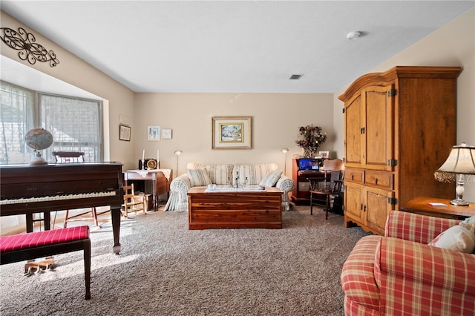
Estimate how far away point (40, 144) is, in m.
1.97
